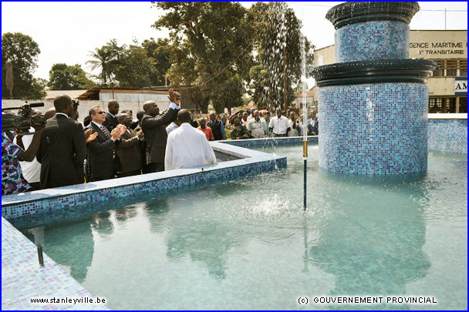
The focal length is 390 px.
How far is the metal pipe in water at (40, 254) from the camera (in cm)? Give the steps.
Edge pixels: (39, 245), (41, 265)
Actual size ≈ 13.7 cm
Size in pixels = sqrt((41 - 39)^2 + (265 - 245)^2) = 20 px
Depth = focal length * actual size / size in pixels = 390 * 13.7 / 20 = 267.1 cm
